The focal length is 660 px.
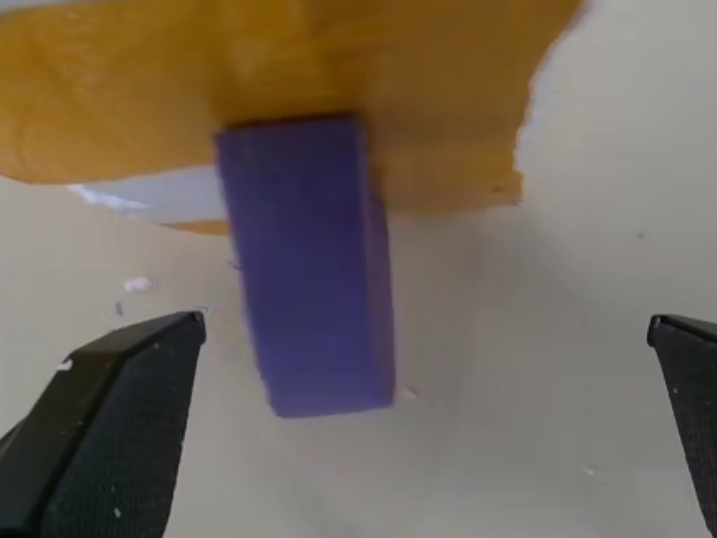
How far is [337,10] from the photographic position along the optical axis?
71 mm

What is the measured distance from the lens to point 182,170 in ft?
0.379

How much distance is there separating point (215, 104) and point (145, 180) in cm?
3.5

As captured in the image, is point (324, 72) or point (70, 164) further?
point (70, 164)

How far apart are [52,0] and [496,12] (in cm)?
4.7

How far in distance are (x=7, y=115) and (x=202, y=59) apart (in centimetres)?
3.0

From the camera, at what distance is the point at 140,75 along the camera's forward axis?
8.2 cm

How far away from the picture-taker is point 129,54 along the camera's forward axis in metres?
0.078

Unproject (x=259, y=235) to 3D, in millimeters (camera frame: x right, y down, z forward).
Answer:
(-15, -5, 98)

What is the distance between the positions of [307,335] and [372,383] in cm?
1.4

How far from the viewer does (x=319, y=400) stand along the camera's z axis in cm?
10.8

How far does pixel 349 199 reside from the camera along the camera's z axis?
3.79 inches

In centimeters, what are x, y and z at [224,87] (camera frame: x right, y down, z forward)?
(-1.7, -2.3, 8.6)

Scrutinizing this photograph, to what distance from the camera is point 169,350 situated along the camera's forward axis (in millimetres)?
88

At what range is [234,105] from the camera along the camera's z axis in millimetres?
91

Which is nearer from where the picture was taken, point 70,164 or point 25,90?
point 25,90

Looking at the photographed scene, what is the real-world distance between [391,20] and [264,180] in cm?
3.1

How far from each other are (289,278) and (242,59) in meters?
0.034

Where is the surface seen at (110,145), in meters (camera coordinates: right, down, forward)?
(-0.037, -0.019, 0.100)

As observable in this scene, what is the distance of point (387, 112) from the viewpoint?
9.8 cm
